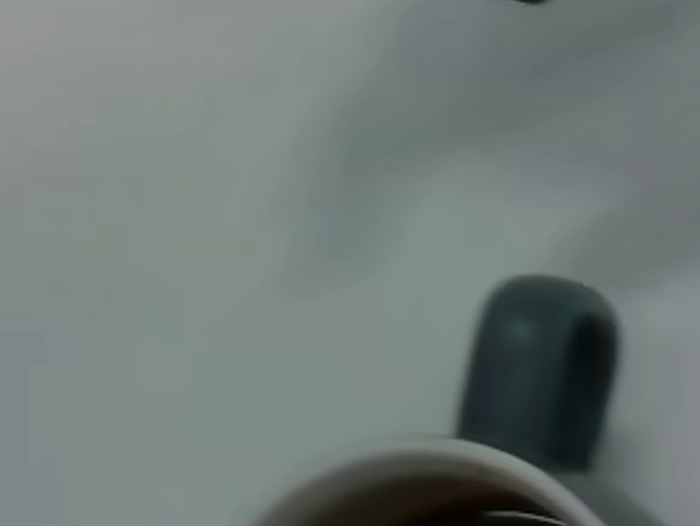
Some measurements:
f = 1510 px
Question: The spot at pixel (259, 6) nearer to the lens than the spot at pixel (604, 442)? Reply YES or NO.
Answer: NO.

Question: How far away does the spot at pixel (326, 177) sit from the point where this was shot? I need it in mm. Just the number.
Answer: 316

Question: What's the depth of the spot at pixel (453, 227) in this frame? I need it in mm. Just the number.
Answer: 302

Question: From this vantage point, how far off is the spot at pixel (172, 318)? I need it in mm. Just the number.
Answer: 325

